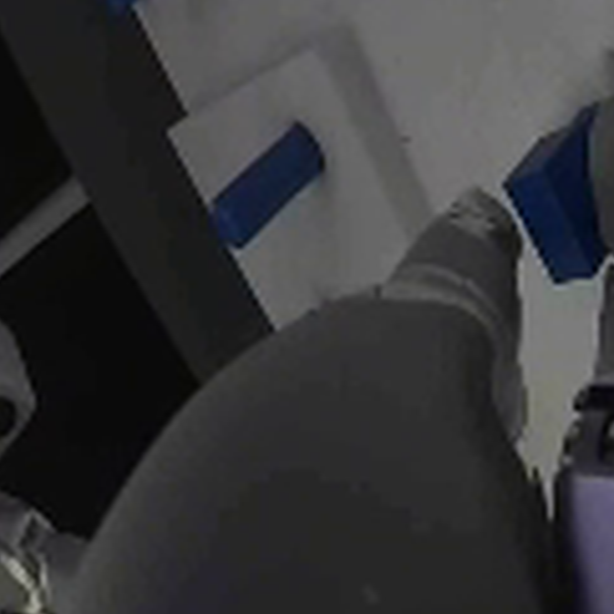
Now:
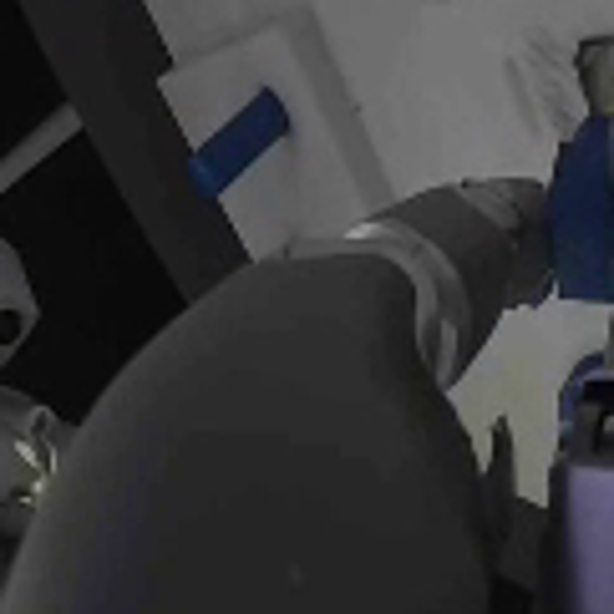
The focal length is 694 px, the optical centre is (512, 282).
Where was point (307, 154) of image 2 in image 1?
[344, 199]
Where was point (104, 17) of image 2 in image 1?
[108, 72]
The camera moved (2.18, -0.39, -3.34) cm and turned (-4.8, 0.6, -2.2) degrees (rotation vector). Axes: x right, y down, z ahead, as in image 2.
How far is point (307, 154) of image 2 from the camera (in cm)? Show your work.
Match in image 1: (344, 199)
Lens distortion: too large to triangulate
Estimated depth ≈ 25.5 cm
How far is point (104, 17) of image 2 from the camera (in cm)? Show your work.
Match in image 1: (108, 72)
Lens distortion: too large to triangulate
Estimated depth ≈ 38.7 cm
